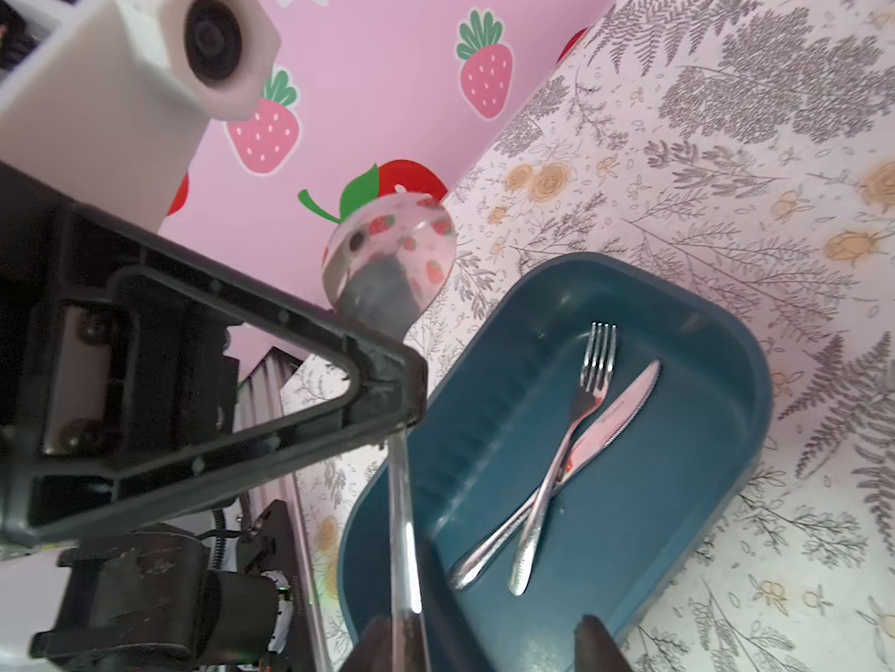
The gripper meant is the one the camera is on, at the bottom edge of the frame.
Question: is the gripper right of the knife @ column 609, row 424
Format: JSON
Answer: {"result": false}

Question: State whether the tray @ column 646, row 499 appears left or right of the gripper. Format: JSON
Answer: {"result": "right"}

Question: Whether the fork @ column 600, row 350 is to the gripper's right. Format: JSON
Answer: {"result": true}

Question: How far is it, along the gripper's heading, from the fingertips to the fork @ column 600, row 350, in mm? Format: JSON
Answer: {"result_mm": 217}

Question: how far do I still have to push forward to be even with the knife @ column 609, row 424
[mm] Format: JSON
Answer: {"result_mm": 179}

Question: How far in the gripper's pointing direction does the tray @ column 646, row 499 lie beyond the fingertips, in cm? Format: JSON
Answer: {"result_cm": 13.9}

